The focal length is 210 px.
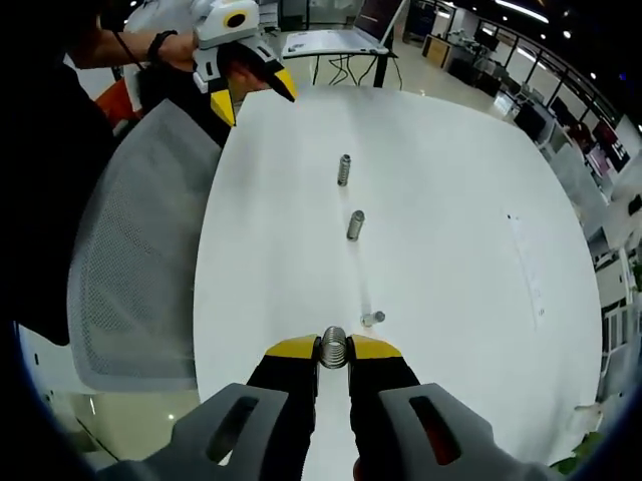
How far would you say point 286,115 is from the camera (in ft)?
1.360

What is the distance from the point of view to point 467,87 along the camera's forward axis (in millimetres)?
2620

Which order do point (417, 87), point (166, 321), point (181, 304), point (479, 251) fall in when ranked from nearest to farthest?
1. point (166, 321)
2. point (181, 304)
3. point (479, 251)
4. point (417, 87)

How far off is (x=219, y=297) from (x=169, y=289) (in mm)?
109

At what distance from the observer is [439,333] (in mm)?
239

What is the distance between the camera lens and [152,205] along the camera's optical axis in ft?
0.807

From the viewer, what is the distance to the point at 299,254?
0.913 ft

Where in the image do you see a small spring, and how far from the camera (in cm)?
(333, 347), 11.1 cm

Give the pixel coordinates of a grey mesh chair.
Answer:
[131,282]

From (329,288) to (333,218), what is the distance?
0.329 ft

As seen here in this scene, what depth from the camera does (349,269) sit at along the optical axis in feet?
0.895

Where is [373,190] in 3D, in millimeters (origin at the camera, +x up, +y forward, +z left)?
(87, 328, -71)

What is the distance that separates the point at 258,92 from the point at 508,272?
75.0cm

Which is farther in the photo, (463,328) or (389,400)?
(463,328)

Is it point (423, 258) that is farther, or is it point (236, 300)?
point (423, 258)

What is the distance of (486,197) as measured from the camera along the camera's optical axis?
13.62 inches

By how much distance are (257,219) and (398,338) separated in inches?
9.93

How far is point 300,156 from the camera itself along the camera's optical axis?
35.4 centimetres

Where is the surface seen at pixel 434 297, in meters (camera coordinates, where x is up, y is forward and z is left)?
(-0.071, 0.260, -0.144)
